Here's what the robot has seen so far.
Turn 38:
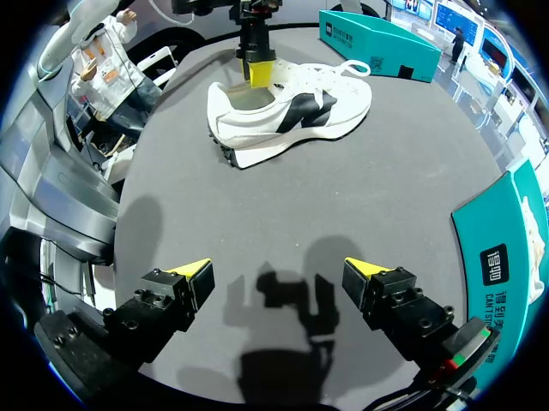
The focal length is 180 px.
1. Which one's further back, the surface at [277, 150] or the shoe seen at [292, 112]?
My answer is the surface at [277, 150].
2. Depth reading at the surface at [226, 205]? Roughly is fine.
About 25 cm from the camera.
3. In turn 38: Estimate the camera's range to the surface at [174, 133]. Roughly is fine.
Roughly 34 cm.
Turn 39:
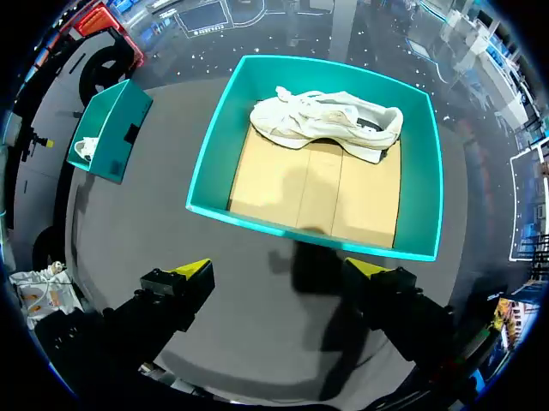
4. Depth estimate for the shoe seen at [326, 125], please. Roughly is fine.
Close to 27 cm.
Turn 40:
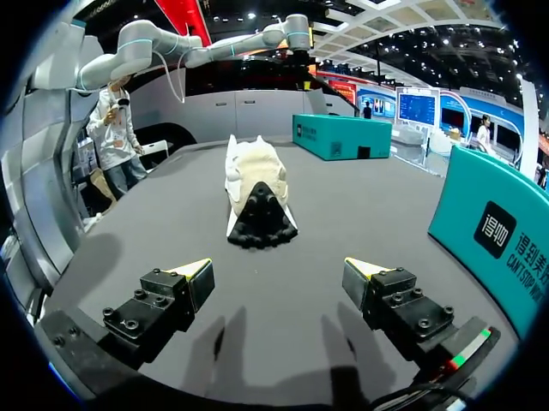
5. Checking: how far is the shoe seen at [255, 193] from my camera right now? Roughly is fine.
Depth: 18 cm.
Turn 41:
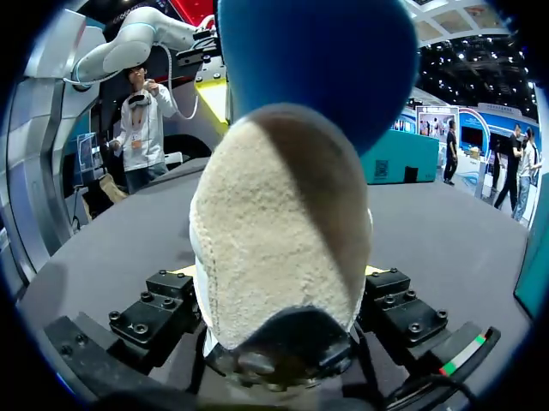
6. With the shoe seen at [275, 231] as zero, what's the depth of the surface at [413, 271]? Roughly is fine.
By about 8 cm.
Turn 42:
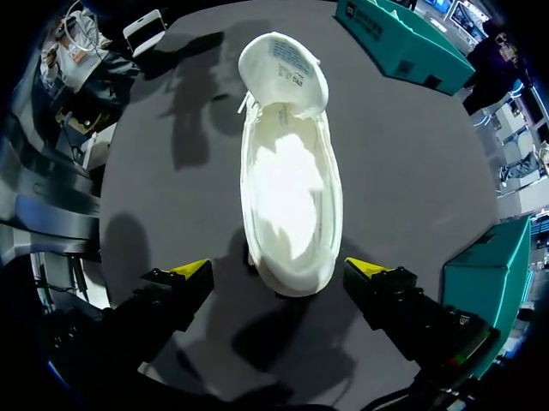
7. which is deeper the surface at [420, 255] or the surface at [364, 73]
The surface at [364, 73] is the more distant one.
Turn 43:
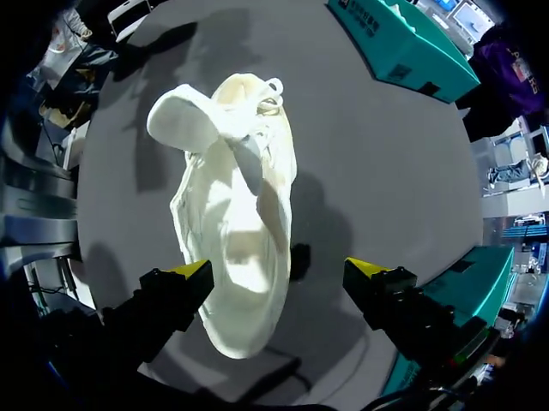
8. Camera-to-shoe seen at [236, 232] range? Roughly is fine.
That's 19 cm.
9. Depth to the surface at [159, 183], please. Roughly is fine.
Close to 21 cm.
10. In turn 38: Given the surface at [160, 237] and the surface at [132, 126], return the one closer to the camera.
Should be the surface at [160, 237].
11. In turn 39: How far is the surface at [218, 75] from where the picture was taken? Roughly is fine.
Close to 44 cm.
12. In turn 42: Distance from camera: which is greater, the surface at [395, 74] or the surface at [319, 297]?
The surface at [395, 74] is further.
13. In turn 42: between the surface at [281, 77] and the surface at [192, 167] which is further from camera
the surface at [192, 167]
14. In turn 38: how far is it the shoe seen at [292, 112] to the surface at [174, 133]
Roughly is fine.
It comes to 28 cm.
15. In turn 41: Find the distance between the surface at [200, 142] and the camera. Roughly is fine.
The surface at [200, 142] sits about 239 cm away.
